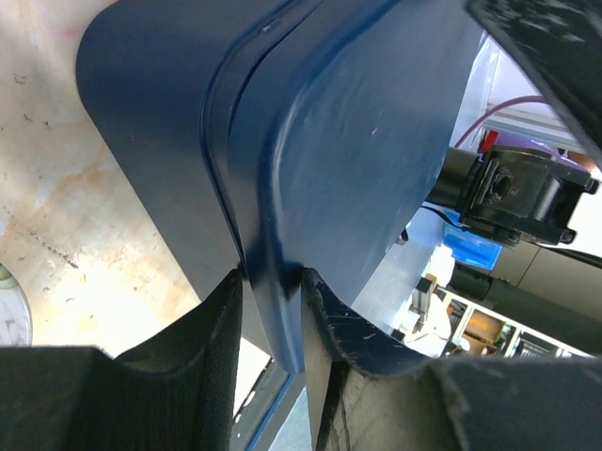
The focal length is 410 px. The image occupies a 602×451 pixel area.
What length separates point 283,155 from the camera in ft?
0.319

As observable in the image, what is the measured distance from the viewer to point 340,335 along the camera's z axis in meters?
0.085

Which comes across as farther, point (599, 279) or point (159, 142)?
point (599, 279)

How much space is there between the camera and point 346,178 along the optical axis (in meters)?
0.141

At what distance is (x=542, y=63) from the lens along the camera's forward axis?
0.497 feet

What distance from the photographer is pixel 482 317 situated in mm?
3602

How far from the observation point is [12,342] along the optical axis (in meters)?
0.112

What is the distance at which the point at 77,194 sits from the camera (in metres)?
0.131

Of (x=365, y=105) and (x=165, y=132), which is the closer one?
(x=165, y=132)

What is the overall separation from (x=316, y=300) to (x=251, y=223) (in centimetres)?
2.7

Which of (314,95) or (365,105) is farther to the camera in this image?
(365,105)

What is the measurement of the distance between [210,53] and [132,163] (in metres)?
0.053

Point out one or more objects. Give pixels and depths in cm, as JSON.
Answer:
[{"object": "dark-blue box lid", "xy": [337, 122], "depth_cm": 11.5}]

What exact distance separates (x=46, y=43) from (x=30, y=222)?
2.10 inches

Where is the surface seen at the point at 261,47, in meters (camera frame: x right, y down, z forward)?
(-0.009, -0.042, 0.095)

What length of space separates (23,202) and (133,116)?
45mm

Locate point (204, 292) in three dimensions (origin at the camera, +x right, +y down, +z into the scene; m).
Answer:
(-0.048, 0.033, 0.198)

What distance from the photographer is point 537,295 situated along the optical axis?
164.98 inches
